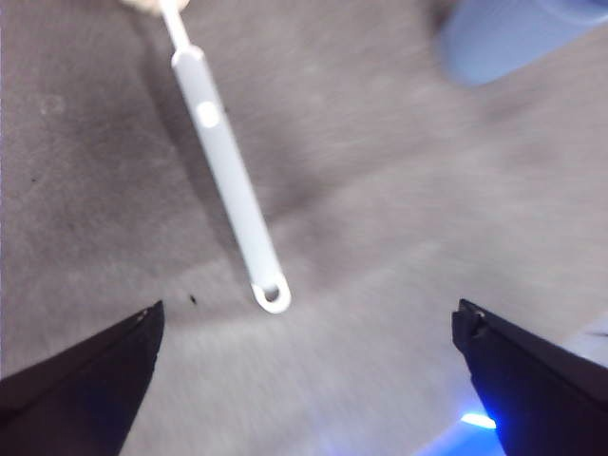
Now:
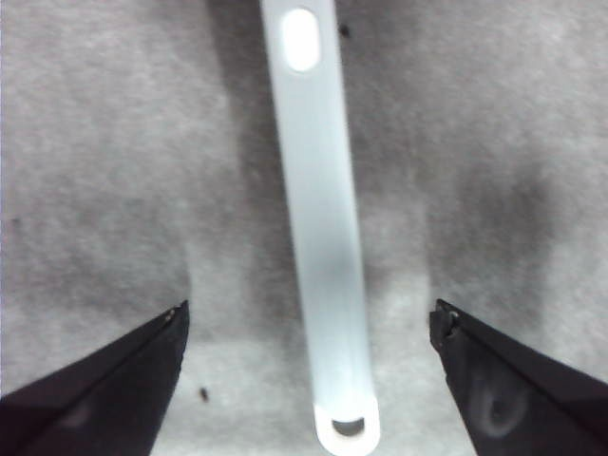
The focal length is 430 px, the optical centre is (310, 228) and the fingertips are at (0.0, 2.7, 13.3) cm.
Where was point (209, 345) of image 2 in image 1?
[190, 270]
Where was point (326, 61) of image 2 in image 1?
[221, 122]
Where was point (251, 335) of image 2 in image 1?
[211, 260]
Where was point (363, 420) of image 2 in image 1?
[279, 289]
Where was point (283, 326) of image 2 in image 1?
[228, 250]
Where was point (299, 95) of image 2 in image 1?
[212, 138]
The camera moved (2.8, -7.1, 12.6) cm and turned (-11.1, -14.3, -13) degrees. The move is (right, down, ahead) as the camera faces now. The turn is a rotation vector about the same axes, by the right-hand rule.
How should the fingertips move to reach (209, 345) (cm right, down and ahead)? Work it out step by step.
Same point in image 1: (190, 270)
Lens distortion: small
With the camera's turn undone = (190, 270) rotated by (11.1, 14.3, 13) degrees = (303, 171)
Disparity in y = 171 − 345 = -174 px
Pixels from centre = 171 − 228 = -57 px
Depth = (focal length × move down − pixels from centre × move ahead) / disparity = (430 × (-7.1) − (-57) × 12.6) / (-174) = (-3053 − (-718.2)) / (-174) = -2334.8 / (-174) = 13.4 cm
Right of the camera = (x − centre x) × depth / focal length = (209 − 310) × 13.4 / 430 = -3.1 cm
Down from the camera = (y − centre y) × depth / focal length = (345 − 228) × 13.4 / 430 = 3.6 cm
From the fingertips = (right, down, depth) − fingertips = (-3.1, 3.6, 13.4) − (0.0, 2.7, 13.3) = (-3.1, 0.9, 0.1) cm
Between the fingers? maybe
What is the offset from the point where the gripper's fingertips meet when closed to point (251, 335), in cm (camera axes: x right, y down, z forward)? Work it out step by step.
Same point in image 1: (211, 260)
Lens distortion: small
With the camera's turn undone = (211, 260) rotated by (11.1, 14.3, 13) degrees = (324, 166)
Disparity in y = 166 − 335 = -169 px
Pixels from centre = 166 − 228 = -62 px
Depth = (focal length × move down − pixels from centre × move ahead) / disparity = (430 × (-7.1) − (-62) × 12.6) / (-169) = (-3053 − (-781.2)) / (-169) = -2271.8 / (-169) = 13.4 cm
Right of the camera = (x − centre x) × depth / focal length = (251 − 310) × 13.4 / 430 = -1.8 cm
Down from the camera = (y − centre y) × depth / focal length = (335 − 228) × 13.4 / 430 = 3.3 cm
From the fingertips = (right, down, depth) − fingertips = (-1.8, 3.3, 13.4) − (0.0, 2.7, 13.3) = (-1.8, 0.6, 0.1) cm
Between the fingers? yes
